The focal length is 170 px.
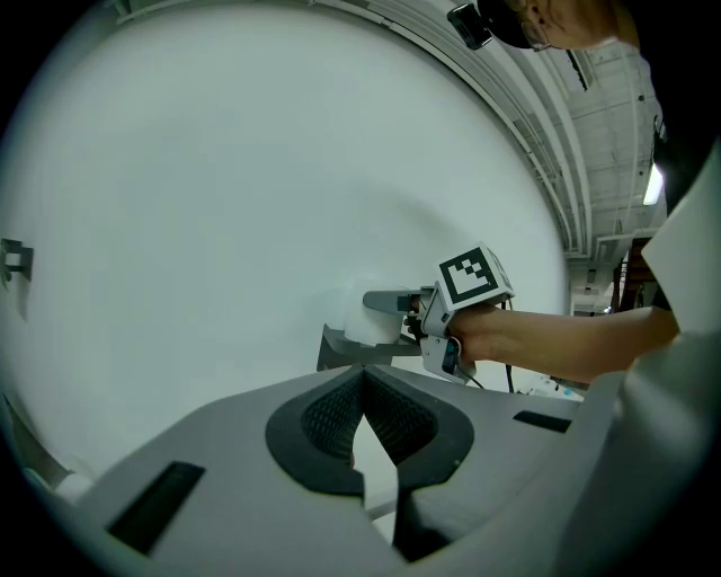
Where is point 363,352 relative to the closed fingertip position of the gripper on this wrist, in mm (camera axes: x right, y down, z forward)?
(-6, 45, 135)

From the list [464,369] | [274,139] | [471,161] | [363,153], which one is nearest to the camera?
[464,369]

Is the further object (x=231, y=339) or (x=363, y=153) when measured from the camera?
(x=363, y=153)

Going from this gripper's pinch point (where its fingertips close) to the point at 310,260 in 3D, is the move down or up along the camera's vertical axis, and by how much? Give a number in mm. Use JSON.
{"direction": "up", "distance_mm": 99}

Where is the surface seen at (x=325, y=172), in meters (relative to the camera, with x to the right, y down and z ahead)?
(-0.072, -0.224, 0.293)

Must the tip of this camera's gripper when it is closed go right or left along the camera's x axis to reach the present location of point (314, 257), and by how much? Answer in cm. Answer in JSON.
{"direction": "left", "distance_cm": 9.1}

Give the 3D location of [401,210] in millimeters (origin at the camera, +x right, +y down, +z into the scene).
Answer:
(92, -179, 370)

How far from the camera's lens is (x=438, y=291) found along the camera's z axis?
0.181 metres

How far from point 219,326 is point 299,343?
0.141 m

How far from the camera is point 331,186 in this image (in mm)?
300

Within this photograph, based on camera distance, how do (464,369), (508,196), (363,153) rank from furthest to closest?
(508,196), (363,153), (464,369)

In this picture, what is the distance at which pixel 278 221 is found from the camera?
0.867ft

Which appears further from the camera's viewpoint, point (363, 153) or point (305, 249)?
point (363, 153)

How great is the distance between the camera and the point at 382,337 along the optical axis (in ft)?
0.860

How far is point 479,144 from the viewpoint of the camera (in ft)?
1.851

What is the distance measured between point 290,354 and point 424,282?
0.335 metres

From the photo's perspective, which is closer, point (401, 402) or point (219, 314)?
point (401, 402)

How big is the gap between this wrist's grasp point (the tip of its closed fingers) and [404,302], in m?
0.122

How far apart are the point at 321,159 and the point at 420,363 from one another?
0.532 metres

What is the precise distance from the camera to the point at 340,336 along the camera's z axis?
0.263 metres

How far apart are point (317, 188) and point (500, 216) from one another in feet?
2.574

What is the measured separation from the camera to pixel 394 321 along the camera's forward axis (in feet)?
0.878

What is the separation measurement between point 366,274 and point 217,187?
0.319 m

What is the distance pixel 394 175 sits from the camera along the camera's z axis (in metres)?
0.361

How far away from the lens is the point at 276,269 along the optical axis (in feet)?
0.876

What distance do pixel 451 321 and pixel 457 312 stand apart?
13mm

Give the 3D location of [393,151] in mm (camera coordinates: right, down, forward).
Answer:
(81, -343, 360)
